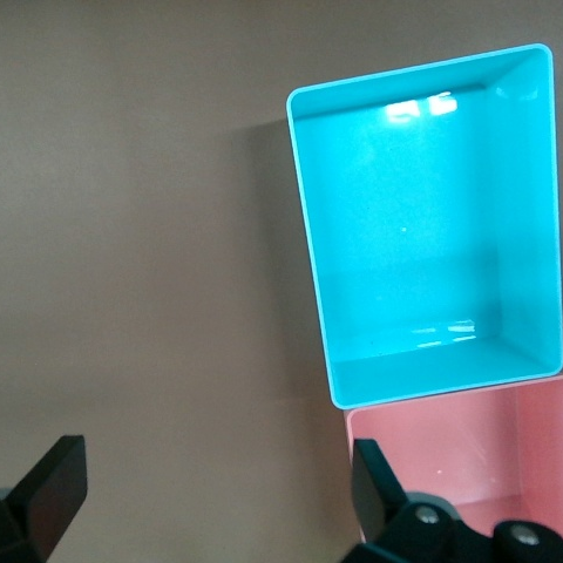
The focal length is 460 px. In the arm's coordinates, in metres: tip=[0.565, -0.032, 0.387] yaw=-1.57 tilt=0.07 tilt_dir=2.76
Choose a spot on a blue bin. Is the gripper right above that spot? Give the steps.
Blue bin: pixel (427, 233)
Where the gripper would land: (249, 275)
Gap right in the picture ≈ 0.212 m
Gap up in the picture ≈ 0.048 m
Picture right, in the arm's axes = (cos(yaw), sin(yaw)) = (cos(-1.57), sin(-1.57)) = (0.001, -1.000)
Picture up, in the arm's axes = (-sin(yaw), cos(yaw)) = (1.000, 0.001)
Move = gap right × picture right + gap up × picture up = 0.212 × (0.001, -1.000) + 0.048 × (1.000, 0.001) = (0.048, -0.212) m
Target = tip + move = (0.565, -0.032) + (0.048, -0.212) = (0.613, -0.244) m
Length of the move = √(0.048² + (-0.212)²) = 0.217 m
Lined up (within 0.02 m)? 0.217 ≥ 0.02, so no
